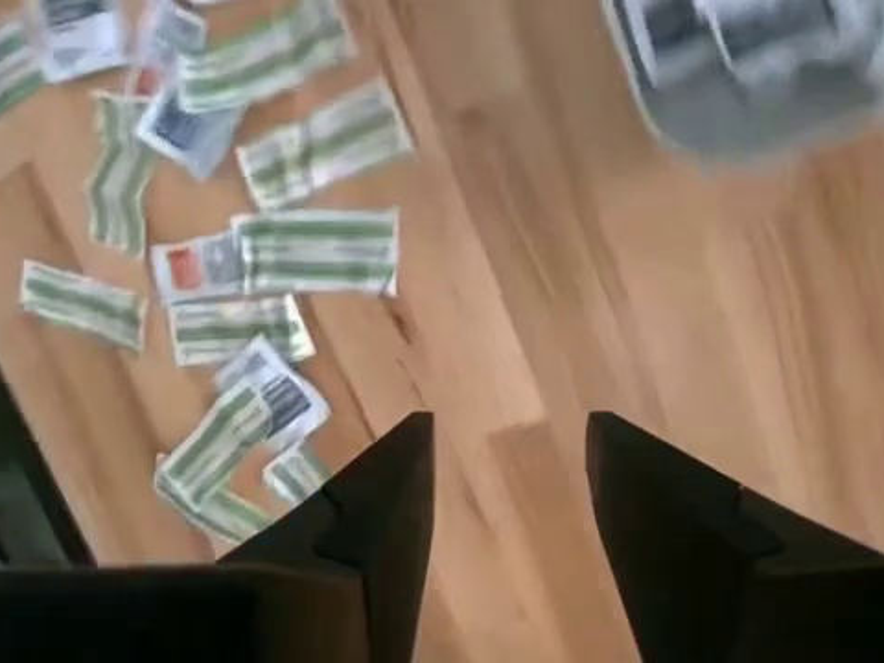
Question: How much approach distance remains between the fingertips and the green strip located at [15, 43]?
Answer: To be level with the green strip located at [15, 43], the gripper must still advance 0.245 meters.

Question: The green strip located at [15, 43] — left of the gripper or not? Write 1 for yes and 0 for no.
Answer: 1

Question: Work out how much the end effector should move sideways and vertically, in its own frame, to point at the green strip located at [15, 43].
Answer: The in-plane displacement from the gripper axis to the green strip located at [15, 43] amounts to 0.245 meters to the left and 0.088 meters up.

